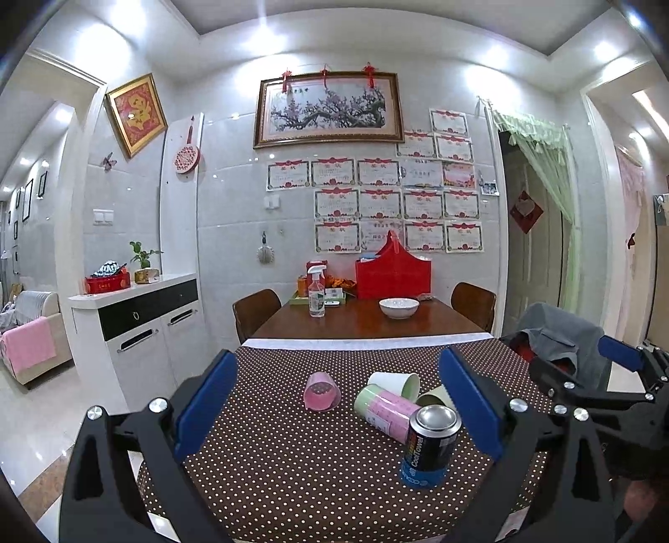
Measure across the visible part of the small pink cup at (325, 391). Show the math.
True span ≈ 6.9 cm
Endpoints: (303, 391), (340, 391)
Apparent span = 340 - 303 = 37 px
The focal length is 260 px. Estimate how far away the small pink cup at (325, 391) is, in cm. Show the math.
Depth = focal length · true span / apparent span = 260 · 6.9 / 37 = 48.5 cm
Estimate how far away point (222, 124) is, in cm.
148.6
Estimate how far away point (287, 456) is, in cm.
32.8
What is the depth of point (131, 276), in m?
1.258
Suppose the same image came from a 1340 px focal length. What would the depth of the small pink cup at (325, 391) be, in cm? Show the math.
Depth = focal length · true span / apparent span = 1340 · 6.9 / 37 = 249.9 cm
